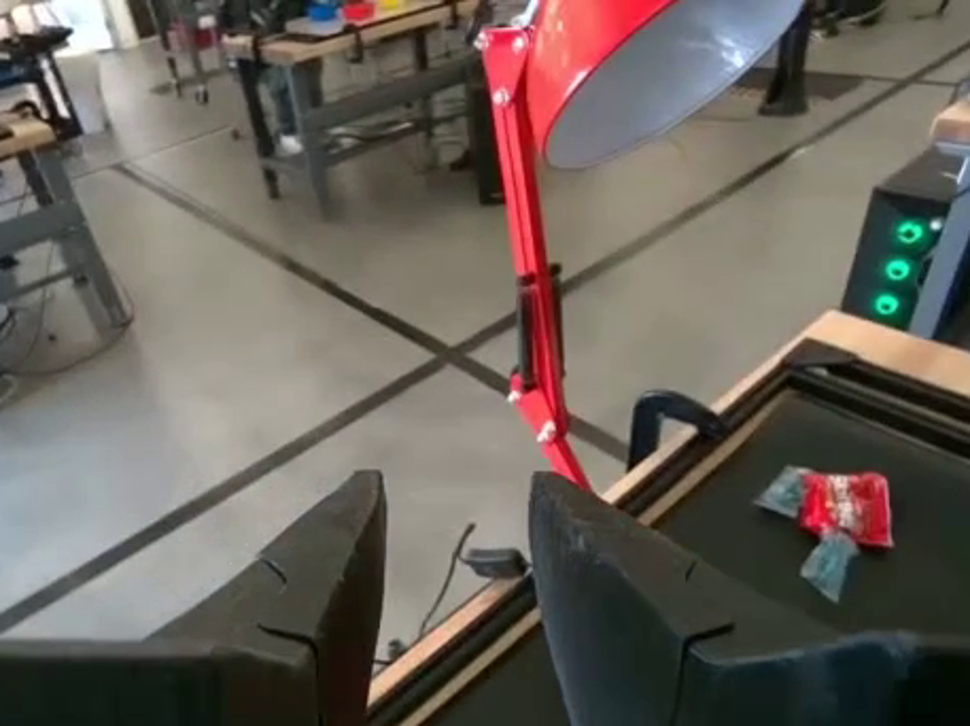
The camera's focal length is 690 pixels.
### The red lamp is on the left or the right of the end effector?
Right, as far as I can tell.

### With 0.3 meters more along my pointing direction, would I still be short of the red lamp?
No

